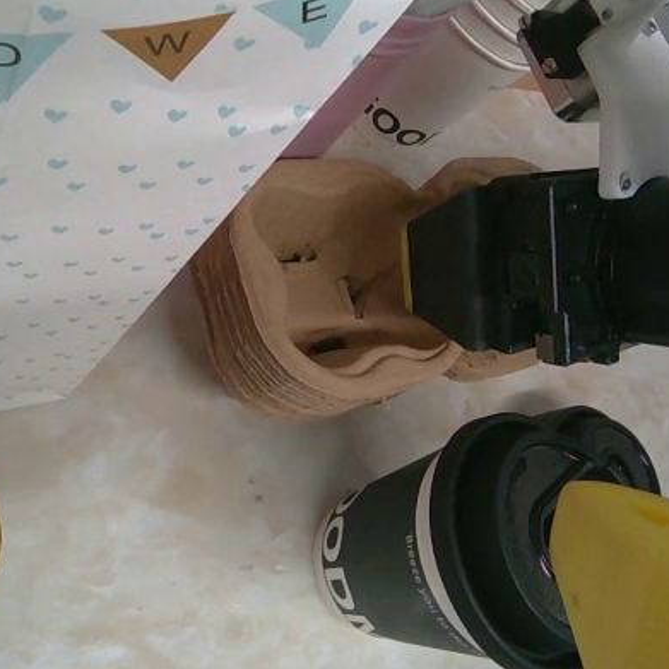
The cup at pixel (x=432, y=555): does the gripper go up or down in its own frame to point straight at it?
Down
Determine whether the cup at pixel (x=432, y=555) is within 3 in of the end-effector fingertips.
Nope
